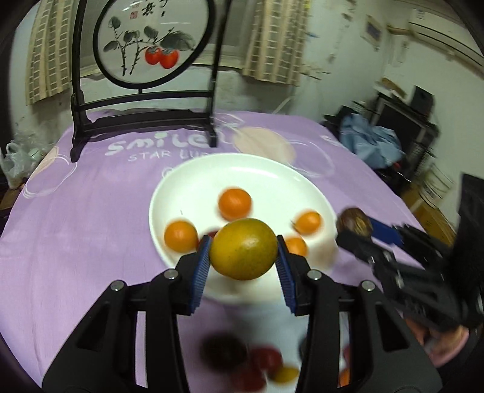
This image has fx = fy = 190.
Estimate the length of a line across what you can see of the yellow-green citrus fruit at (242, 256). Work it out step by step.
Physical size ~ 3.7 cm
Edge pixels: (237, 280), (251, 217)
Apparent size = sqrt((251 - 237)**2 + (280 - 217)**2) = 65 px
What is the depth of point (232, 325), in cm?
15.0
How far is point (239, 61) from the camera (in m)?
0.844
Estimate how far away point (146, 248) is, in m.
0.193
